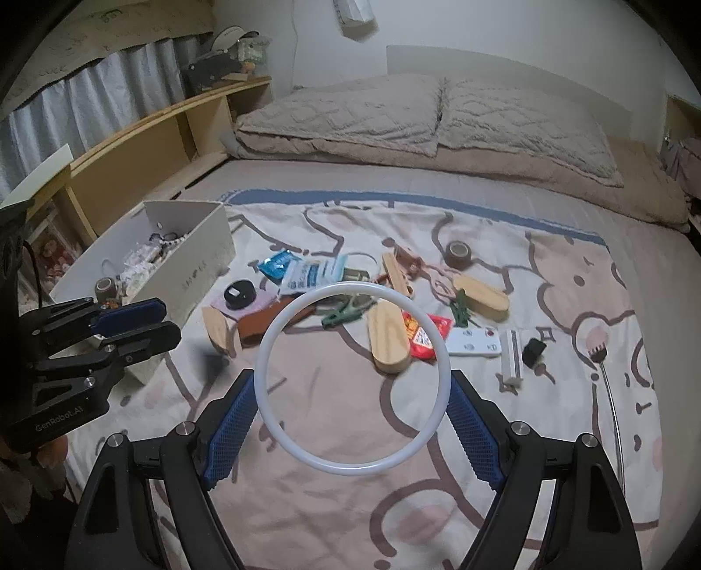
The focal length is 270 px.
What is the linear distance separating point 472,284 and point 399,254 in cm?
11.8

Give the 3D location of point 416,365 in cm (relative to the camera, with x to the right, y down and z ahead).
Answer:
(7.1, 7.1, 29.4)

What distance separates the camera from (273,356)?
1.042 ft

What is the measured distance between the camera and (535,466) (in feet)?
0.166

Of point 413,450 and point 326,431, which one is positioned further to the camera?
point 326,431

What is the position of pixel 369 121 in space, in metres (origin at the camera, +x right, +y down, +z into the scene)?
(0.050, -0.552, 0.695)

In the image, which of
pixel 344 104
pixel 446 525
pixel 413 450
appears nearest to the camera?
pixel 413 450

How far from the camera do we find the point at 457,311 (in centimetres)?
32.8

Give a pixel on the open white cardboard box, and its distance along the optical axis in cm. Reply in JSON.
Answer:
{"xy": [193, 268], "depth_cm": 36.3}

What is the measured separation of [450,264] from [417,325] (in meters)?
0.130

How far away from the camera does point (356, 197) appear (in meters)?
0.556

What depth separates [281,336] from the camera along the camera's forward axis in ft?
1.108

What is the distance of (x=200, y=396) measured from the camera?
28.2 centimetres

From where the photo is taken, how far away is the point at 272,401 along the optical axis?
0.276 metres

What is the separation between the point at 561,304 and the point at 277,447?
41.9 cm

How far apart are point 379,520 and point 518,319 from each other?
0.956ft

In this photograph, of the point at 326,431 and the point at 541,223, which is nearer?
the point at 326,431

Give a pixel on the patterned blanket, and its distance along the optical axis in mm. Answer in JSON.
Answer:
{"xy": [456, 468], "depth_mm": 209}

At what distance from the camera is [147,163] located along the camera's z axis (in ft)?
2.356

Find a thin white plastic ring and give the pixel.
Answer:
[353,379]
